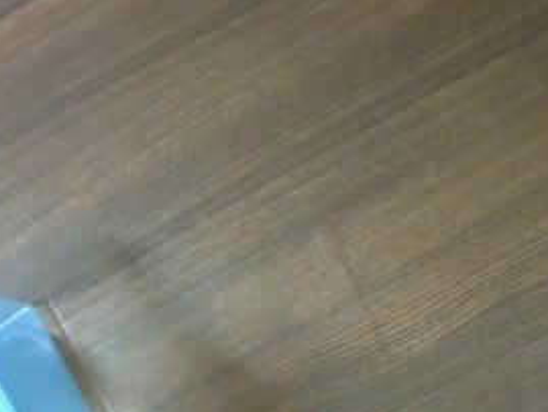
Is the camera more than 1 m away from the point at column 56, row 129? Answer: no
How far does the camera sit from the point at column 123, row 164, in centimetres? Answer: 49.9 cm
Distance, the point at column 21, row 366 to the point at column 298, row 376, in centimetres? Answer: 16.4 cm
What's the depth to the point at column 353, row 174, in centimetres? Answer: 43.8 cm
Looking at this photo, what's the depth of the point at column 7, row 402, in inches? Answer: 14.8 in
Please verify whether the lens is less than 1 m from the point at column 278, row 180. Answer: yes
